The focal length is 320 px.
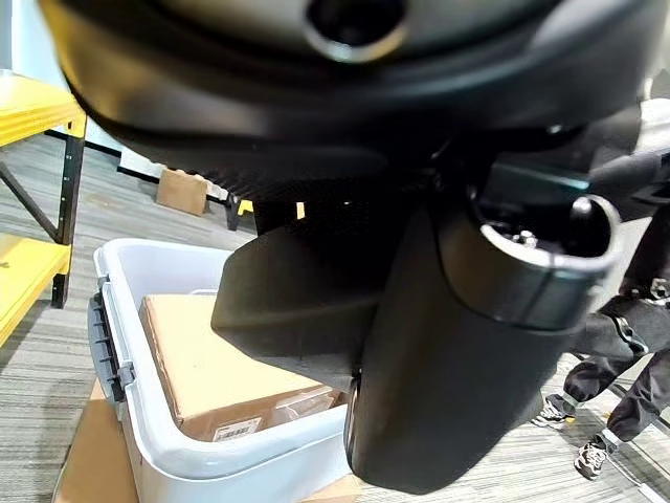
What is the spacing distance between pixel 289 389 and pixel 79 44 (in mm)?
497

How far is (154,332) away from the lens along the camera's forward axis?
460mm

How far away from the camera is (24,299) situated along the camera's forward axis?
0.672 m

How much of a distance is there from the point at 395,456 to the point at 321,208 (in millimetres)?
74

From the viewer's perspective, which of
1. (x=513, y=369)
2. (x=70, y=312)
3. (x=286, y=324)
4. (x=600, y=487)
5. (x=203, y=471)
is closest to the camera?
(x=513, y=369)

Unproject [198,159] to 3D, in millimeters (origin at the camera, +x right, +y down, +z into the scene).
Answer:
(-29, -20, 60)

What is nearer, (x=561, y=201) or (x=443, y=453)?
(x=561, y=201)

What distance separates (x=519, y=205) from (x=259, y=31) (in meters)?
0.053

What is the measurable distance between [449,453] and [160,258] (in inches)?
21.68

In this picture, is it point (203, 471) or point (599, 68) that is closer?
point (599, 68)

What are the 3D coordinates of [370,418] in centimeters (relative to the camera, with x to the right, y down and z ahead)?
(0.5, 4.3, 8.7)

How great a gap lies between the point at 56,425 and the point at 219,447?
0.685 meters

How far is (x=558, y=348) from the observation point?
0.215ft

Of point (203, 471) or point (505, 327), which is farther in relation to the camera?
point (203, 471)

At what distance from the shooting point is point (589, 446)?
4.666ft

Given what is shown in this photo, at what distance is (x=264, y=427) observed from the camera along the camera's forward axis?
18.27 inches

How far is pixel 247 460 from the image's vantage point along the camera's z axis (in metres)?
0.290

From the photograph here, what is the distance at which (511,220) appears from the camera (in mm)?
63

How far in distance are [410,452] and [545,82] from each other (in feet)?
0.282

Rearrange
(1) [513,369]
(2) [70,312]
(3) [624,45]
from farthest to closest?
(2) [70,312] > (1) [513,369] > (3) [624,45]

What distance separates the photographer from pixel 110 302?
16.13 inches

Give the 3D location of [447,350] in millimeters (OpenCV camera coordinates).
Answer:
(21, 18, 67)

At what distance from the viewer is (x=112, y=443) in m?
0.536
